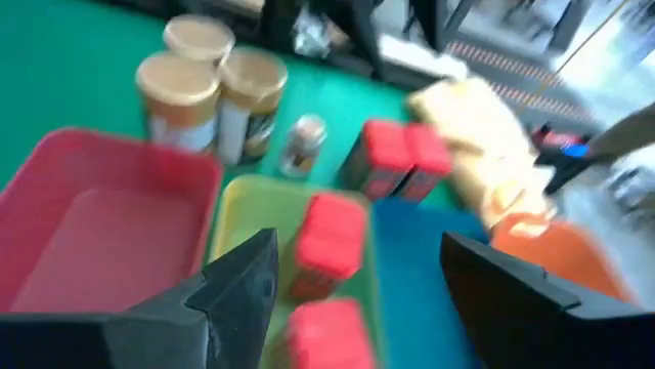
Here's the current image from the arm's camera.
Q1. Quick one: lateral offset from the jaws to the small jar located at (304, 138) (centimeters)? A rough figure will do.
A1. left 4

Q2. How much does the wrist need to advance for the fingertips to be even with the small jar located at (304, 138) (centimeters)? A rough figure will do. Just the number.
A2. 25

